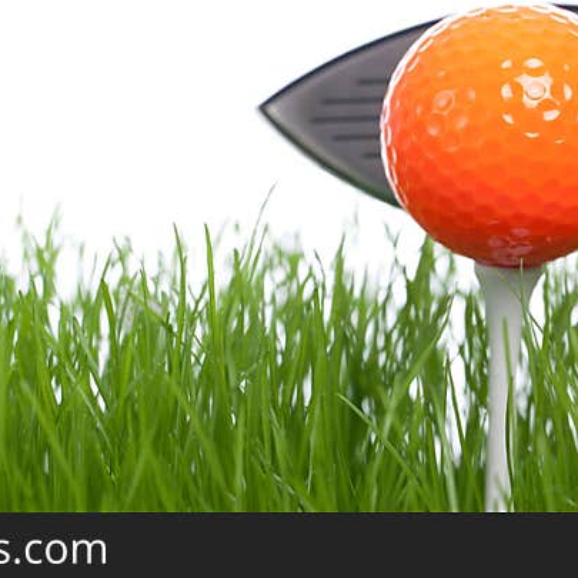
Compare the point at <570, 137> with the point at <287, 107>: which one is closer to the camera? Reply in plain English.
Between the point at <570, 137> and the point at <287, 107>, the lens is nearest to the point at <570, 137>.
Estimate depth: the point at <453, 151>. A rough figure will do. Reply in plain English.
Judging by eye, the point at <453, 151> is 0.35 metres from the camera.
What's the depth to the orange golf ball? A rough figure will do. Reply in plain English.
Along the camera's viewing axis, the orange golf ball is 0.35 metres out.
i need the depth for the white golf tee
A rough figure will do. Reply in plain English.
The z-distance from the camera to the white golf tee is 0.36 metres.
What is the distance between the camera and the point at <553, 477>? A rough figure will do. Reply in plain English.
The distance between the camera and the point at <553, 477> comes out to 0.37 metres.
